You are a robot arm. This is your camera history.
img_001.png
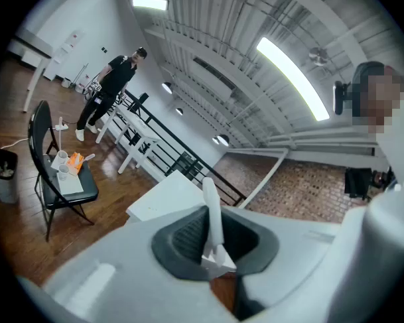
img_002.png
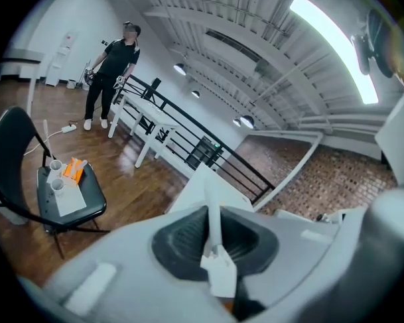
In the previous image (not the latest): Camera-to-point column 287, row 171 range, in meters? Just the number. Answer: 1.67
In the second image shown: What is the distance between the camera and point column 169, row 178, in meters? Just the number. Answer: 1.51
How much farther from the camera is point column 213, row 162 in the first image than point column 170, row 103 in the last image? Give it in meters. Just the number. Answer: 3.47
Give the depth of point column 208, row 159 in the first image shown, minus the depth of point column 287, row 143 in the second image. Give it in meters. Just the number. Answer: 2.77
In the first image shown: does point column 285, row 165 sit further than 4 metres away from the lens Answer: no
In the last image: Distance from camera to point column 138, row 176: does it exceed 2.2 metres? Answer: no
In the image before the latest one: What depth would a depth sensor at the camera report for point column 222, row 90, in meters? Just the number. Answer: 2.02
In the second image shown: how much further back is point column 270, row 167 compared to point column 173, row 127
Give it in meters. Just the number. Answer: 1.02
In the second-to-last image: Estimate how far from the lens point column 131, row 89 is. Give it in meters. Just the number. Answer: 2.77
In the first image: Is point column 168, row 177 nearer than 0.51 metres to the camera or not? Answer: no
